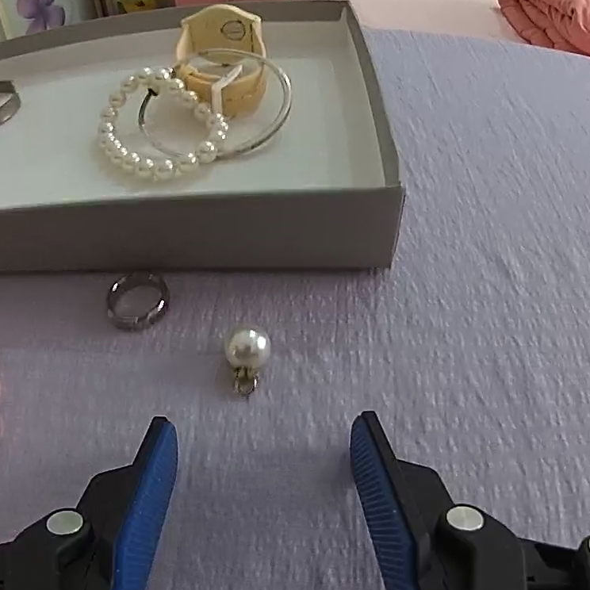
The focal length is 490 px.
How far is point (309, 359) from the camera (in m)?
0.145
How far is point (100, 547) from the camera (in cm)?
7.2
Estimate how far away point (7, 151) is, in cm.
24.0
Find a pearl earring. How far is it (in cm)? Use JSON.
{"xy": [246, 345], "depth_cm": 13.8}
